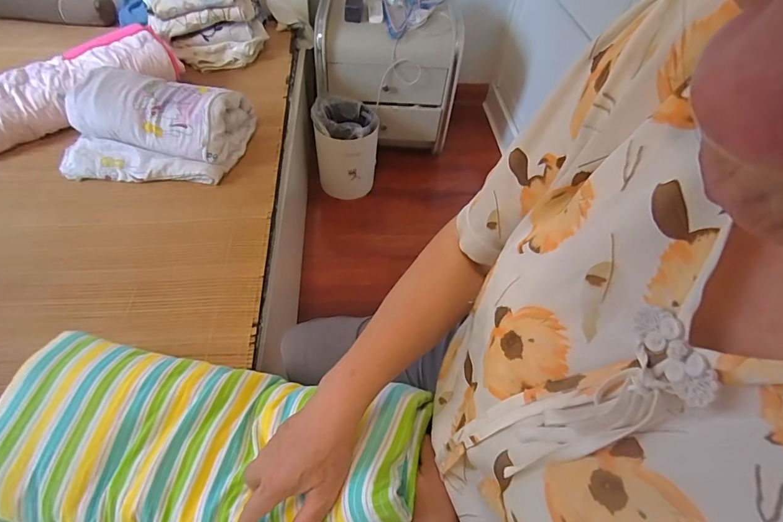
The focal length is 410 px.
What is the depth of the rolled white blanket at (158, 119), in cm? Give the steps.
Endpoints: (65, 115), (256, 122)
Real size ≈ 42.5 cm
Size in pixels = √((256 - 65)² + (122 - 115)²) = 191 px
Distance = focal length · real size / size in pixels = 410 · 42.5 / 191 = 91.2 cm
